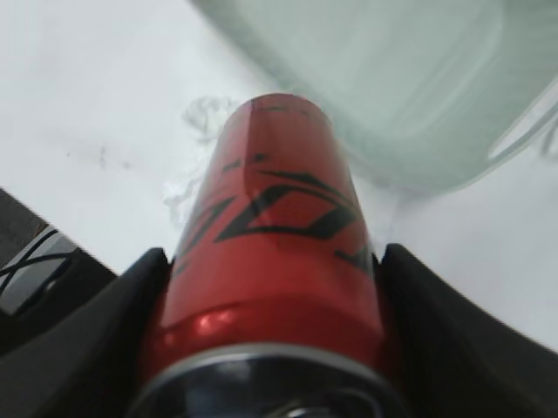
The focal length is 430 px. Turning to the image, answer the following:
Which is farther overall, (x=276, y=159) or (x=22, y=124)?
(x=22, y=124)

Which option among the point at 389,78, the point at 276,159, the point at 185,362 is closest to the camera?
the point at 185,362

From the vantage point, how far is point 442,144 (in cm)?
30.4

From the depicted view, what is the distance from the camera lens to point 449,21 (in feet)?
0.937

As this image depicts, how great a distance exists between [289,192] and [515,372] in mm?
56

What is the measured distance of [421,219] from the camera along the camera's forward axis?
1.042 ft

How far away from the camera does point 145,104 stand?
0.321 metres

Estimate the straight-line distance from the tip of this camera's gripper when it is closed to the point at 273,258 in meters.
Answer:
0.041

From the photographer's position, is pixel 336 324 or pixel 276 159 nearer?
pixel 336 324

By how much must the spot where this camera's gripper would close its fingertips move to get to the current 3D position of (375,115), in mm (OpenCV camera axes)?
(68, -81, 183)

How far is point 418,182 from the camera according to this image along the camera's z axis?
0.312 metres

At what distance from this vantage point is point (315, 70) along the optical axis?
30.2 cm

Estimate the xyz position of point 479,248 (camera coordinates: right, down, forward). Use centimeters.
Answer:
(14.6, 4.1, 31.8)

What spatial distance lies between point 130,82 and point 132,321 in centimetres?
26.9

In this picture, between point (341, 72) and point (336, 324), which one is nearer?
point (336, 324)

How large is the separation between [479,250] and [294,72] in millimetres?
188

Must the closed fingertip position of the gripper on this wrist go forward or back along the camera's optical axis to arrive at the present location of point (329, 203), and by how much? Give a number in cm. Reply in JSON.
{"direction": "back", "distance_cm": 1.8}

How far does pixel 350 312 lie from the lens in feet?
0.255

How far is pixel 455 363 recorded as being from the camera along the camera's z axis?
2.96 inches

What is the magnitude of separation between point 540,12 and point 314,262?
0.287 meters

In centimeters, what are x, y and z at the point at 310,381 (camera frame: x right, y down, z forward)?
(0.5, 3.1, 7.0)

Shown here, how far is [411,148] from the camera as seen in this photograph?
0.307 metres

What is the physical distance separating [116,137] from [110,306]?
10.52 inches

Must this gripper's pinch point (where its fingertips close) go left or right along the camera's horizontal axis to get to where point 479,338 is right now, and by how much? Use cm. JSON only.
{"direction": "right", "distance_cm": 3.6}

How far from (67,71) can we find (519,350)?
34.2cm

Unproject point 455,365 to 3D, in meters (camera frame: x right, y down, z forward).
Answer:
(0.030, 0.030, 0.075)

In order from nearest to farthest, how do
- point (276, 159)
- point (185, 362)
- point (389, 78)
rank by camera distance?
1. point (185, 362)
2. point (276, 159)
3. point (389, 78)
